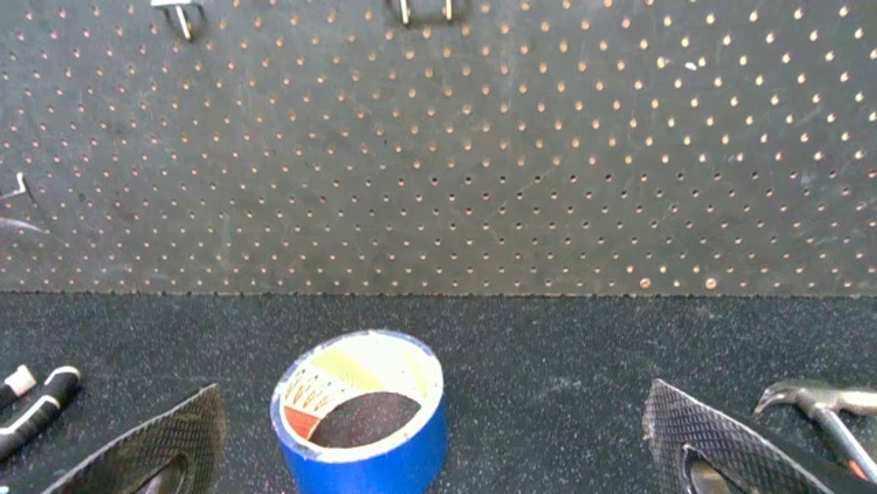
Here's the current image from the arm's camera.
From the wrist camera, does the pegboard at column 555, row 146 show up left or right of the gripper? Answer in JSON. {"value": "right"}
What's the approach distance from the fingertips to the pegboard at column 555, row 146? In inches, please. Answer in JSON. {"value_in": 9.6}
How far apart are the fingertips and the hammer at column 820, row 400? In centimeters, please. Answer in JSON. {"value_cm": 28.3}
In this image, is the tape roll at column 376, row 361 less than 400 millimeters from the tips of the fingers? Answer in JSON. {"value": true}
